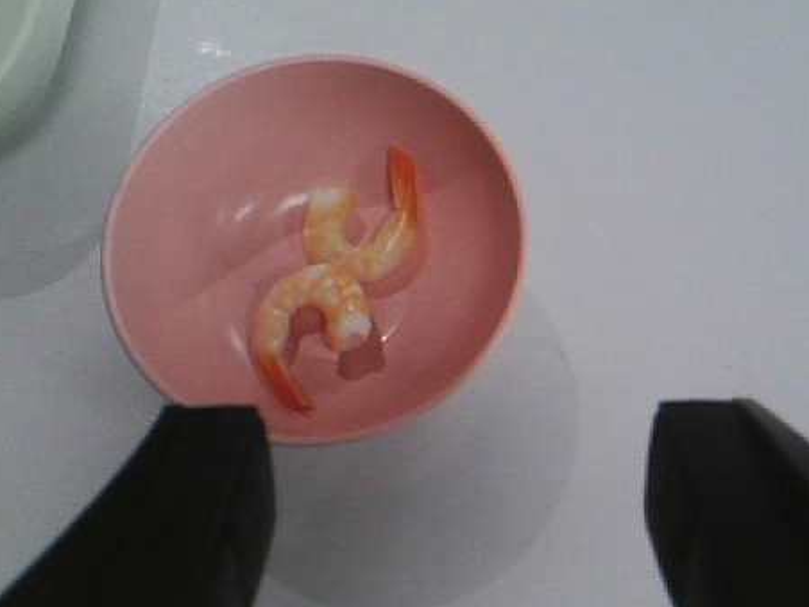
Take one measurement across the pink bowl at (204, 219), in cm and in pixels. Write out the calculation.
Actual size ~ 13.3 cm
Edges: (126, 171), (507, 321)
Apparent size = sqrt((507 - 126)**2 + (321 - 171)**2) = 409 px
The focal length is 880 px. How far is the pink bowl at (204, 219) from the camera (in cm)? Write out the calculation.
Distance from the camera = focal length * actual size / apparent size = 880 * 13.3 / 409 = 28.6 cm
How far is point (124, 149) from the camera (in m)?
0.361
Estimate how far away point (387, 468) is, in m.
0.312
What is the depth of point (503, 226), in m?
0.293
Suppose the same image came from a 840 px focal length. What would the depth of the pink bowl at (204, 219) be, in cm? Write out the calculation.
Distance from the camera = focal length * actual size / apparent size = 840 * 13.3 / 409 = 27.3 cm
